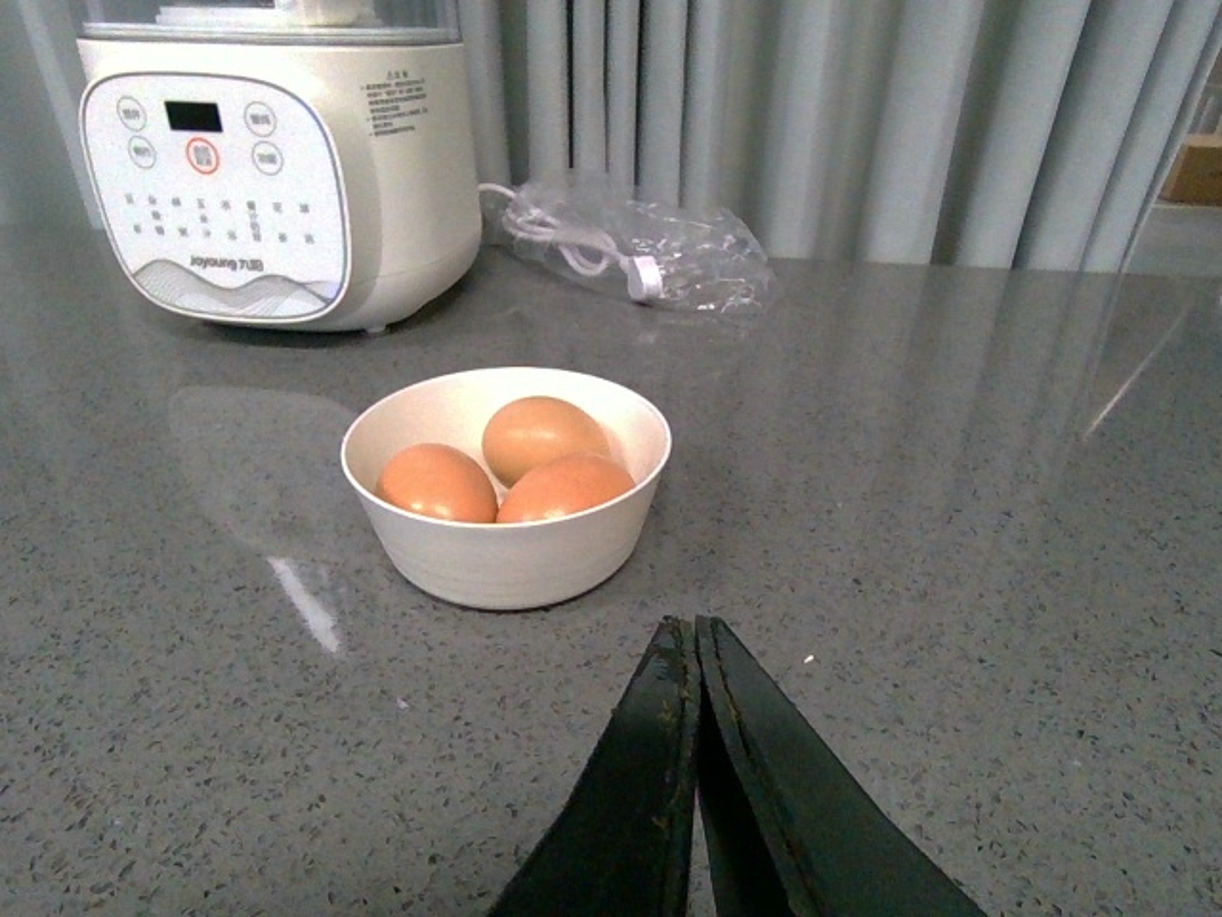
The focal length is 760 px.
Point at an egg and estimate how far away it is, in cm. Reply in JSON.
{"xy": [430, 478], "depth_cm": 26.0}
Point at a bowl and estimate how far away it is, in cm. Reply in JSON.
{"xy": [510, 564], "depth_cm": 24.1}
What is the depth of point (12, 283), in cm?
57.1
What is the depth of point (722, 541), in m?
0.305
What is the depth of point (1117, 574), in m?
0.292
